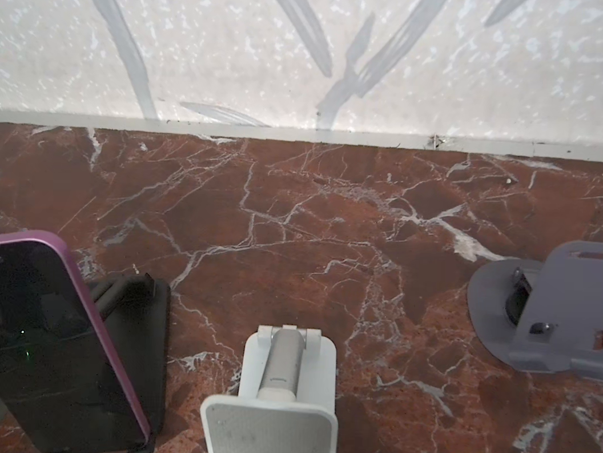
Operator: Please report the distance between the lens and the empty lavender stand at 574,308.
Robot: 22.9 cm.
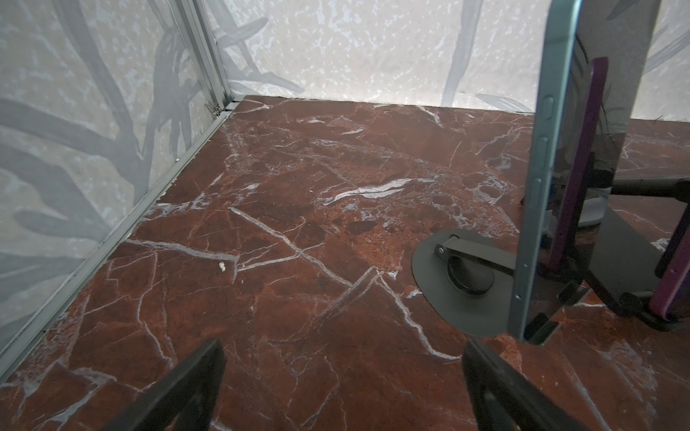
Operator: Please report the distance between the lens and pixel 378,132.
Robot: 32.6 cm.
